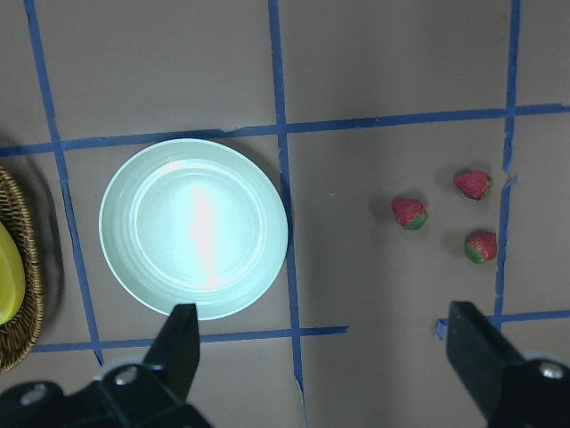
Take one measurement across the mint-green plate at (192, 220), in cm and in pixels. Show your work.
True span ≈ 19.8 cm
Opposite edges: (99, 213), (286, 243)
Span in pixels = √((286 - 99)² + (243 - 213)²) = 189 px
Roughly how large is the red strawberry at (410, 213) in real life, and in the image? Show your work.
True span ≈ 3.4 cm
Opposite edges: (394, 213), (428, 215)
Span in pixels = √((428 - 394)² + (215 - 213)²) = 34 px
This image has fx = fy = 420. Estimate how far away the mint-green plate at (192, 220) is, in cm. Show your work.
Distance from the camera = focal length · true span / span in pixels = 420 · 19.8 / 189 = 44.0 cm
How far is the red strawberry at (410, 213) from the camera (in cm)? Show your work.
Distance from the camera = focal length · true span / span in pixels = 420 · 3.4 / 34 = 42.0 cm
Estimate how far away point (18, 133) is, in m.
0.437
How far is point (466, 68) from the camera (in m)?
0.424
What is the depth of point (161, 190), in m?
0.444
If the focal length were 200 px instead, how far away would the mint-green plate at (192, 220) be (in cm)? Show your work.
Distance from the camera = focal length · true span / span in pixels = 200 · 19.8 / 189 = 21.0 cm
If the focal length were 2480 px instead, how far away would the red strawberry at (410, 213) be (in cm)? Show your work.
Distance from the camera = focal length · true span / span in pixels = 2480 · 3.4 / 34 = 248.0 cm
